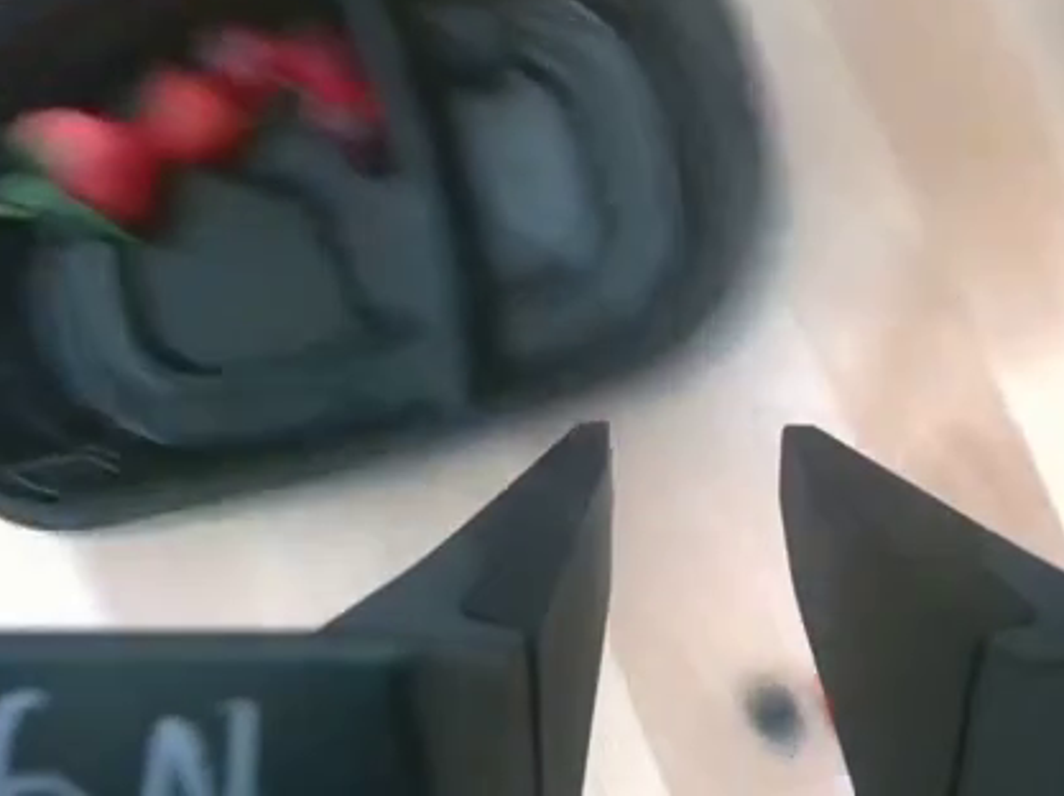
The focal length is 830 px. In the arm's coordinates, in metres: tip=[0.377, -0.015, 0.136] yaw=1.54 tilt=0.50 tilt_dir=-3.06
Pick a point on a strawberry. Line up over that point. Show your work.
Strawberry: at (190, 110)
Where the gripper would land: (694, 463)
Gap right in the image ≈ -0.148 m
Gap up in the image ≈ 0.103 m
Image right, in the arm's axes = (cos(yaw), sin(yaw)) = (cos(1.54), sin(1.54)) = (0.031, 1.000)
Image up, in the arm's axes = (-sin(yaw), cos(yaw)) = (-1.000, 0.031)
Move = gap right × image right + gap up × image up = -0.148 × (0.031, 1.000) + 0.103 × (-1.000, 0.031) = (-0.108, -0.145) m
Target = tip + move = (0.377, -0.015) + (-0.108, -0.145) = (0.269, -0.160) m
Distance to move = √((-0.108)² + (-0.145)²) = 0.181 m
Lined up before moving (within 0.02 m)? 0.181 ≥ 0.02, so no
